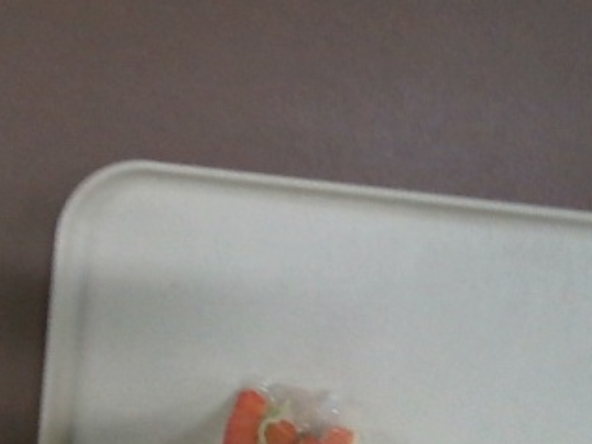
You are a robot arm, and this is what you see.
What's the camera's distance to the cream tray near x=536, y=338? 31.0 centimeters or so.
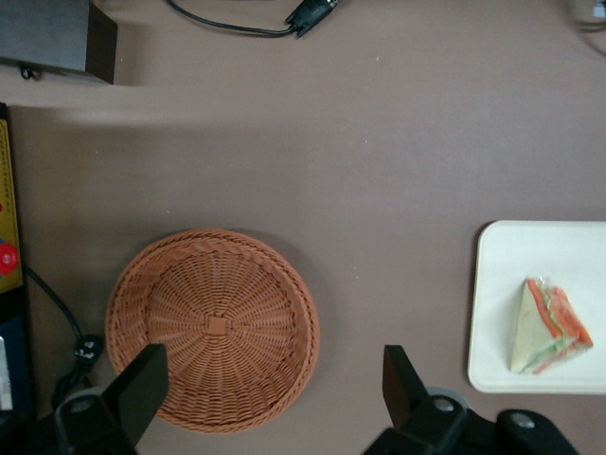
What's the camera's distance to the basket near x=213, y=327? 53.4 centimeters or so.
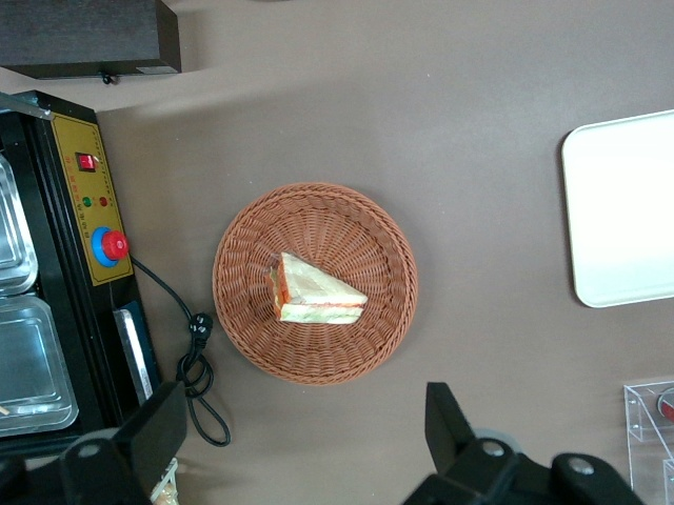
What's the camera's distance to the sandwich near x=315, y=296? 52.1 centimeters or so.
